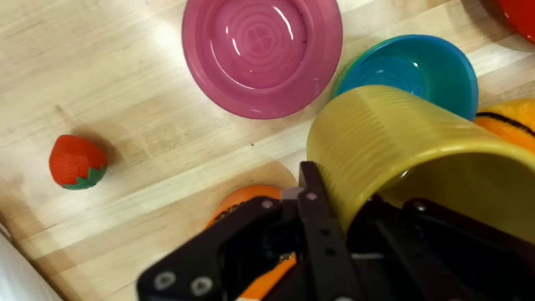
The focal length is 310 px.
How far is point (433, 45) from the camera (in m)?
0.237
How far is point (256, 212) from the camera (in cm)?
11.3
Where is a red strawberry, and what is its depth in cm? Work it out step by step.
Position in the image: (77, 162)
Opposite edges: (71, 189), (84, 138)
Size in the image = sqrt((84 - 71)**2 + (189 - 138)**2) = 53 px
Real size ~ 4.5 cm
Depth = focal length * real size / size in the image = 310 * 4.5 / 53 = 26.3 cm
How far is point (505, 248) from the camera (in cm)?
9.6
